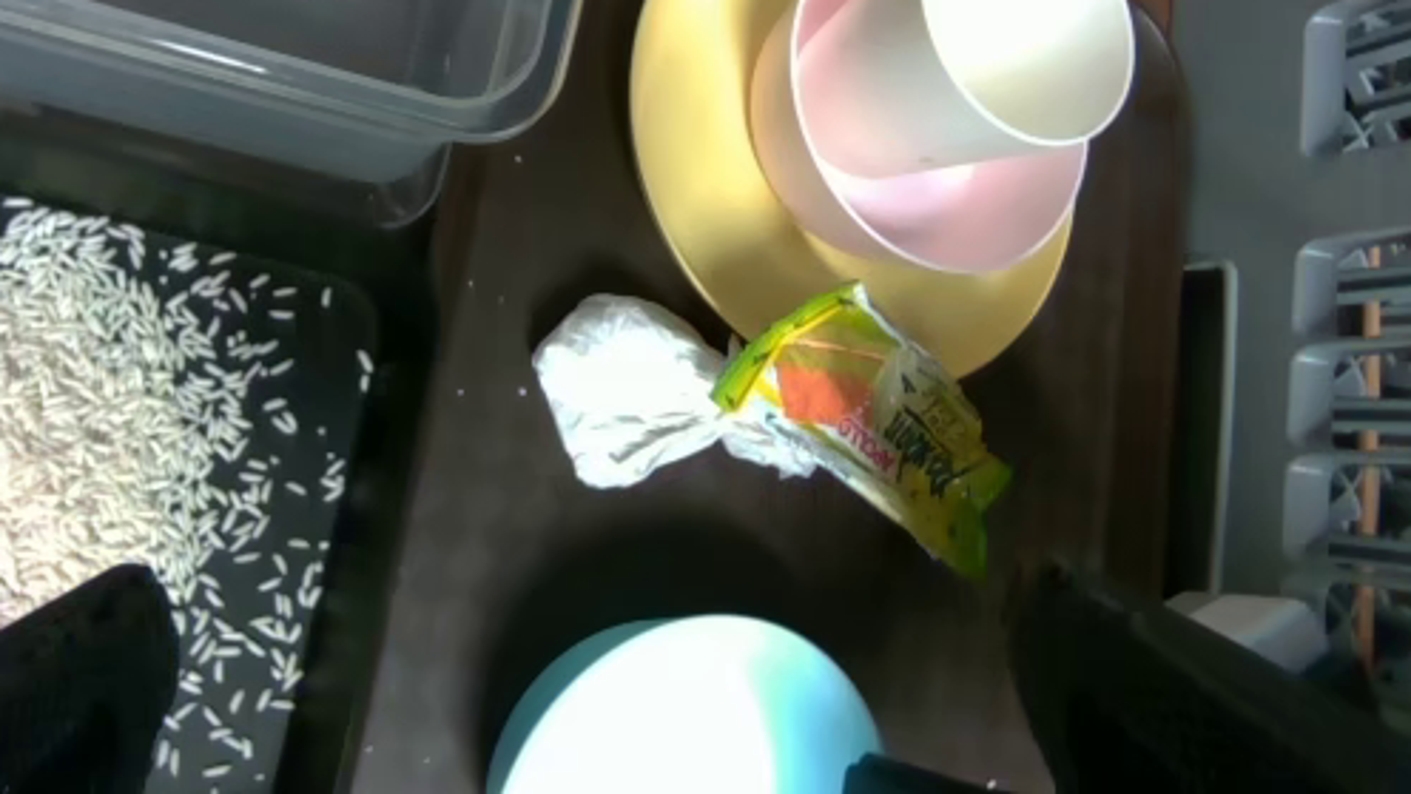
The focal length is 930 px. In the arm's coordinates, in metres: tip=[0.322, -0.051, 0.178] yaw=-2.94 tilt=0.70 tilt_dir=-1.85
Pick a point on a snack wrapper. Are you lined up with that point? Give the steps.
Snack wrapper: pixel (834, 397)
Going straight down, the gripper lands at: (342, 489)
Offset right in the picture: about 0.141 m
Offset up in the picture: about 0.028 m
Picture right, in the arm's axes = (cos(yaw), sin(yaw)) = (cos(-2.94), sin(-2.94)) = (-0.980, -0.200)
Picture up, in the arm's axes = (-sin(yaw), cos(yaw)) = (0.200, -0.980)
Move = offset right * picture right + offset up * picture up = 0.141 * (-0.980, -0.200) + 0.028 * (0.200, -0.980) = (-0.133, -0.056) m
Target = tip + move = (0.322, -0.051) + (-0.133, -0.056) = (0.189, -0.107) m
Length of the move = sqrt((-0.133)^2 + (-0.056)^2) = 0.144 m
Lined up (within 0.02 m)? 0.144 >= 0.02, so no
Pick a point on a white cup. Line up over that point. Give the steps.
White cup: pixel (965, 69)
Going straight down, the gripper lands at: (342, 489)
Offset right in the picture: about 0.152 m
Offset up in the picture: about 0.118 m
Picture right, in the arm's axes = (cos(yaw), sin(yaw)) = (cos(-2.94), sin(-2.94)) = (-0.980, -0.200)
Picture up, in the arm's axes = (-sin(yaw), cos(yaw)) = (0.200, -0.980)
Move = offset right * picture right + offset up * picture up = 0.152 * (-0.980, -0.200) + 0.118 * (0.200, -0.980) = (-0.125, -0.146) m
Target = tip + move = (0.322, -0.051) + (-0.125, -0.146) = (0.197, -0.197) m
Length of the move = sqrt((-0.125)^2 + (-0.146)^2) = 0.192 m
Lined up already (within 0.02 m)? 0.192 >= 0.02, so no
